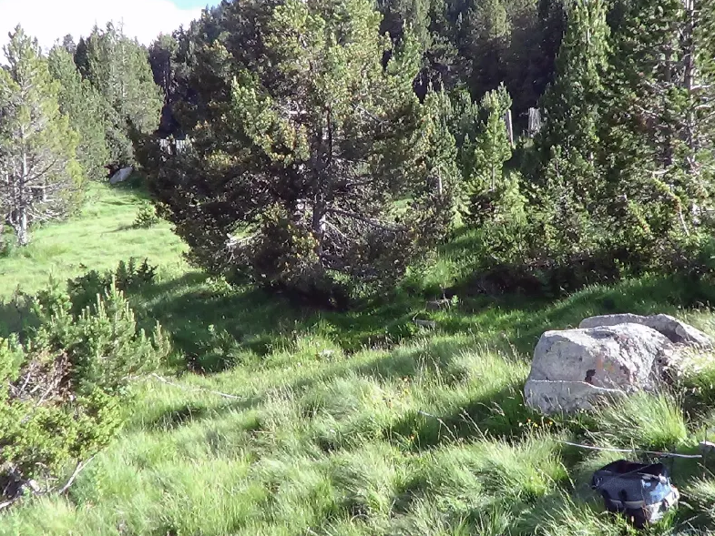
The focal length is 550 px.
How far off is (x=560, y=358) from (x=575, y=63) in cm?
1750

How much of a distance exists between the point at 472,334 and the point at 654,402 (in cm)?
433

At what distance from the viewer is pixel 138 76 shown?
51.3 metres

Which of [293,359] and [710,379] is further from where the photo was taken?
[293,359]

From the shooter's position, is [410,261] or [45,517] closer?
[45,517]

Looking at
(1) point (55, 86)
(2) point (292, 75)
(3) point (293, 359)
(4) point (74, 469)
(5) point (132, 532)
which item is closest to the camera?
(5) point (132, 532)

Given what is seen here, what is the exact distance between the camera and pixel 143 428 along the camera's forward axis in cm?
589

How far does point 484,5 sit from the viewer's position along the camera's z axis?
46797 millimetres

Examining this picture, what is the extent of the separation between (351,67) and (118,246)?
15.2 metres

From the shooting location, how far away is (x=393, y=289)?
10.0 metres

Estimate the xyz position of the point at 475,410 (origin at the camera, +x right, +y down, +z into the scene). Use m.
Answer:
(0.93, 1.12, 4.27)

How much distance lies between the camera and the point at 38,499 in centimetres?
411

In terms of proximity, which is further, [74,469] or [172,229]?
[172,229]

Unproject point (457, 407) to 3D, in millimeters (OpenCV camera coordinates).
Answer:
(798, 1111, 4349)

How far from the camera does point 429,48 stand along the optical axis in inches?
1922

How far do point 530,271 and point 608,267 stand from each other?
1.22 metres

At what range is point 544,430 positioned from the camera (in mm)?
3621

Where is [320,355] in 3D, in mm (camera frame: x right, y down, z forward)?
(-569, 1331, 8302)

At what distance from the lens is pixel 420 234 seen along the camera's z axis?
31.6ft

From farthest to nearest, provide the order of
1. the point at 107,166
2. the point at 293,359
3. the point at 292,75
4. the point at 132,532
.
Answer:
the point at 107,166 → the point at 292,75 → the point at 293,359 → the point at 132,532

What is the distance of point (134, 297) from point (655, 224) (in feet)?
34.1

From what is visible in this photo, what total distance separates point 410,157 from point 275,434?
6399mm

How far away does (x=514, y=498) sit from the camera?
9.92 feet
